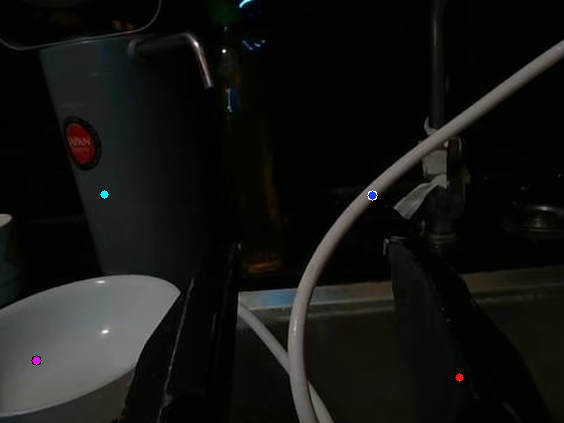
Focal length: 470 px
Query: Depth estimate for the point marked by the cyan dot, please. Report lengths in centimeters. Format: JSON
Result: {"answer_cm": 45.5}
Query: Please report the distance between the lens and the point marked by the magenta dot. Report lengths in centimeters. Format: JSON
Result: {"answer_cm": 37.4}
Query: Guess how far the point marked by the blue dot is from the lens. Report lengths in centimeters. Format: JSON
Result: {"answer_cm": 38.4}
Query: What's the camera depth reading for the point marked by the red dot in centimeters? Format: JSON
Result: {"answer_cm": 7.1}
